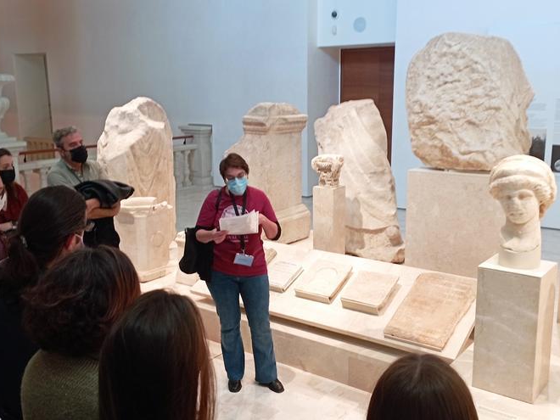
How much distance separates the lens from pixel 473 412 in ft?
4.02

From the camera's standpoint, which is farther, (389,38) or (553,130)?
(389,38)

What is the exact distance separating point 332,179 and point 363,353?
2040mm

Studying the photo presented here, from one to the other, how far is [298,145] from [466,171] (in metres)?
2.09

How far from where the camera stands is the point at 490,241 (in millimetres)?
4715

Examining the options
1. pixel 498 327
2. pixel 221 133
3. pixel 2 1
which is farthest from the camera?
pixel 2 1

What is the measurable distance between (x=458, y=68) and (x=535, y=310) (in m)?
2.33

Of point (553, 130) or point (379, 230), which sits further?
point (553, 130)

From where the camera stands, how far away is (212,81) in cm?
1111

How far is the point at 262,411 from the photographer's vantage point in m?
3.73

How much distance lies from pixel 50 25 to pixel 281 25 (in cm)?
640

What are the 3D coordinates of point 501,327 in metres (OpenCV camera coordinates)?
(1.23, 0.65, 3.28)

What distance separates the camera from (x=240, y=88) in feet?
35.3

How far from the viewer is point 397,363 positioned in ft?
4.13

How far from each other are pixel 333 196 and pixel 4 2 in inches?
479

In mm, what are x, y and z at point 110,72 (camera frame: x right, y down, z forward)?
(-3613, -2934, 12641)

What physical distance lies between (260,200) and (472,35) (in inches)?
97.6

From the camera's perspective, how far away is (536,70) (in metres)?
7.67

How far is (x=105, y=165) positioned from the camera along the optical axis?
18.0ft

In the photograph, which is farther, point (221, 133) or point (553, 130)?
point (221, 133)

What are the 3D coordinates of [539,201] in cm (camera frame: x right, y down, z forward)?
(138, -5, 315)

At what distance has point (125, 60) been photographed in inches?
486

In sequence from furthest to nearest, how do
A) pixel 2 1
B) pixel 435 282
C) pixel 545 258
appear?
pixel 2 1
pixel 545 258
pixel 435 282
